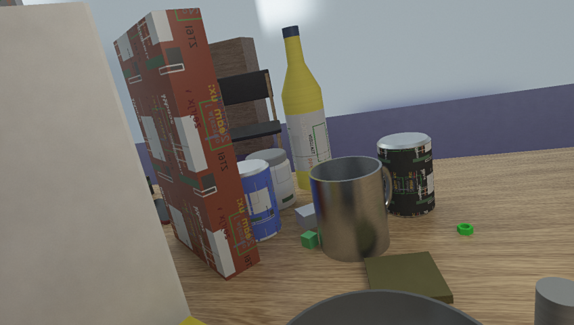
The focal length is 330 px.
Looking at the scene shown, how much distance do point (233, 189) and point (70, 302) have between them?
19.1cm

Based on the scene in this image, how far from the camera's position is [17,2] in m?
0.46

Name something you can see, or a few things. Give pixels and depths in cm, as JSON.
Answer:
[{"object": "nut", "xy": [465, 229], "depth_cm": 40.8}, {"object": "cube", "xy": [309, 240], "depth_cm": 44.0}, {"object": "tile", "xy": [408, 275], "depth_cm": 34.6}, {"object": "box", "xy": [188, 137], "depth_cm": 35.9}]

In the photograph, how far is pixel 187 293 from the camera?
40.3cm

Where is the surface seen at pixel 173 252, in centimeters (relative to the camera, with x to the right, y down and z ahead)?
(-17.4, 13.9, 50.6)

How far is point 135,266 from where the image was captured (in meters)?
0.29

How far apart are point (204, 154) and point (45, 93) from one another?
0.16 m

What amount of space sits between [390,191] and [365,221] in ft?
0.32

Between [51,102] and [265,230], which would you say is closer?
[51,102]

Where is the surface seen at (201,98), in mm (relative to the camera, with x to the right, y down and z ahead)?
(-94, -70, 363)

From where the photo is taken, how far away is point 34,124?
0.24 meters

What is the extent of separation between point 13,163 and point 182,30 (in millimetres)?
194

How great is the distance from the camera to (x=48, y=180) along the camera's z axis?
24.6 cm

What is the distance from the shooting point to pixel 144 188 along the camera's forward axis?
284mm

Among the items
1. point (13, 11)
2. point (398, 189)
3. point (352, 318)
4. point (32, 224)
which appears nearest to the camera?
point (13, 11)

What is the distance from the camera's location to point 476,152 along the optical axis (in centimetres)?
240.1

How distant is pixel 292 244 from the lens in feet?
1.53

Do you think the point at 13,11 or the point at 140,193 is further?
the point at 140,193
